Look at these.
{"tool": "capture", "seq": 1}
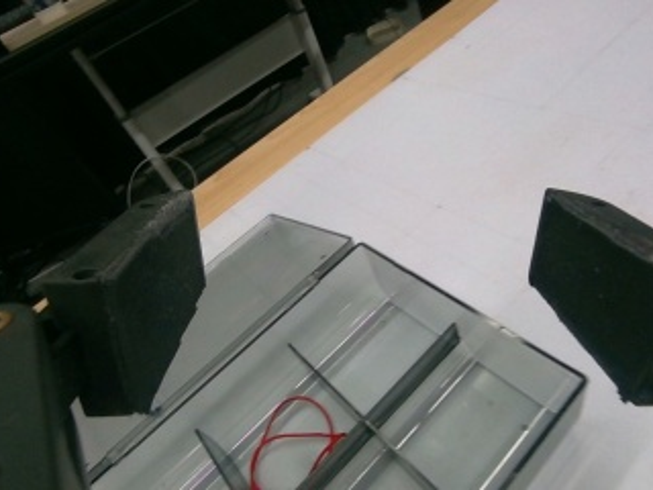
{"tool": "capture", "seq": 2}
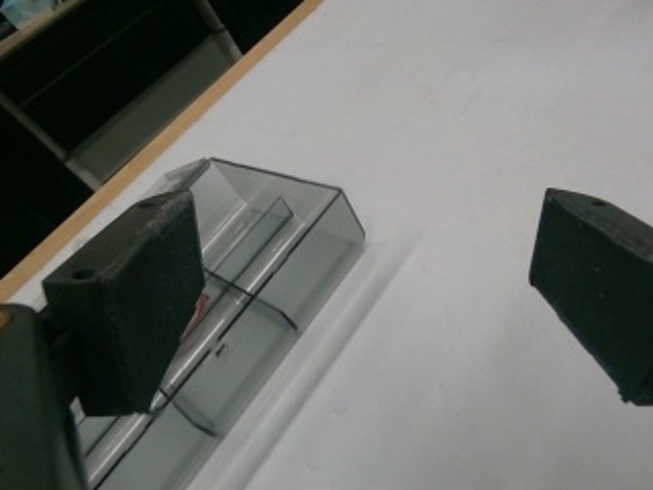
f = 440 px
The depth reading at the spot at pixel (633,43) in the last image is 28.5 centimetres.
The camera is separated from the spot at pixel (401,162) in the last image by 29.2 centimetres.
